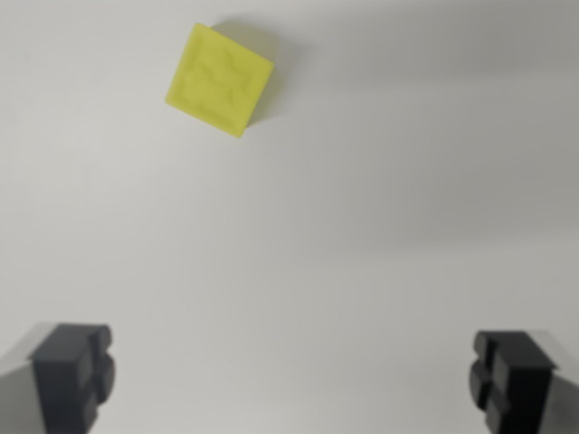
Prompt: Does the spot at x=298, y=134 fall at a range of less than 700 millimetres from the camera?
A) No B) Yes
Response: B

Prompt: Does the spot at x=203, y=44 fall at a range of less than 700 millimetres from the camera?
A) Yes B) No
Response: A

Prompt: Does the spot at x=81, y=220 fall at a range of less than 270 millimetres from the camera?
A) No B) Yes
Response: A

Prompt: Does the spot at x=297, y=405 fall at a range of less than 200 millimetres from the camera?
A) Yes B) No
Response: B

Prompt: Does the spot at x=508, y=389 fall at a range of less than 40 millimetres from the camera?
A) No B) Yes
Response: A

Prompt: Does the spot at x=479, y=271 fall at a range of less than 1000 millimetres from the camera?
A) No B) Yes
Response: B

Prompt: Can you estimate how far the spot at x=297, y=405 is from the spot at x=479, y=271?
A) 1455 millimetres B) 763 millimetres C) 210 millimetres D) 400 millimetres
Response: C

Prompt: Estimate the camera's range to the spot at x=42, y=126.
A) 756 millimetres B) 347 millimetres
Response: B

